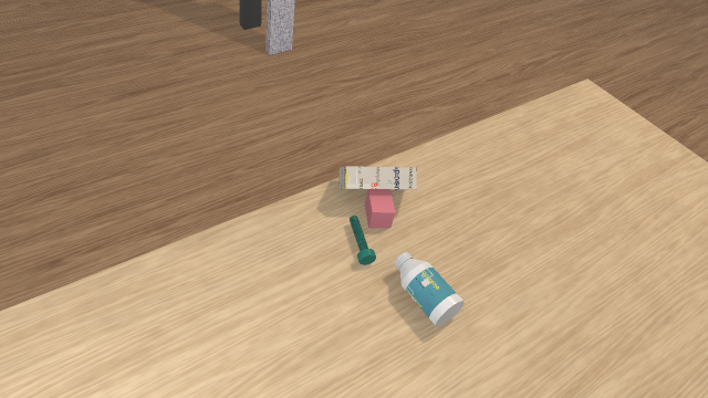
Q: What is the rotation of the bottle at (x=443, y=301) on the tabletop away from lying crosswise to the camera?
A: ~54 degrees.
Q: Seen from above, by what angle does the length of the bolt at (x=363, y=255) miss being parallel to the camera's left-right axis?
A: ~75 degrees.
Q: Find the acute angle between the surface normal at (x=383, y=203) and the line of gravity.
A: ~0 degrees.
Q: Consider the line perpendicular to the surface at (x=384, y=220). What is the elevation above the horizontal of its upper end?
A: ~0 degrees.
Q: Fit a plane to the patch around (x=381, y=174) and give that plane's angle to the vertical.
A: ~47 degrees.
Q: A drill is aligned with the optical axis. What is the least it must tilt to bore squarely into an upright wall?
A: ~47 degrees.
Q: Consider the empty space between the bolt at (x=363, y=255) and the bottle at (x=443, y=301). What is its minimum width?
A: ~0.032 m.
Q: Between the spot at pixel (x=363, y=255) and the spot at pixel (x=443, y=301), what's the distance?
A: ~0.151 m.
